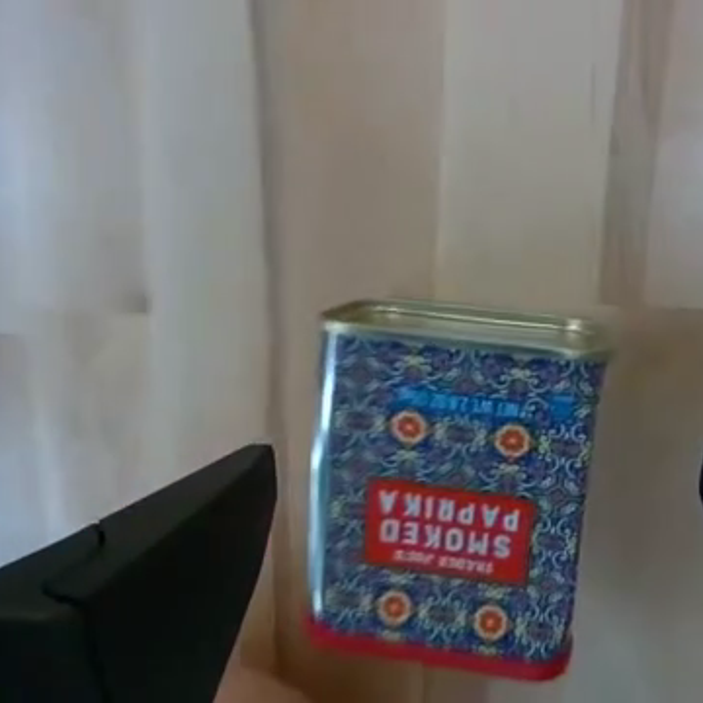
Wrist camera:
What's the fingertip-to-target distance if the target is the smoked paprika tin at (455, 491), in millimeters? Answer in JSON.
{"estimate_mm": 30}
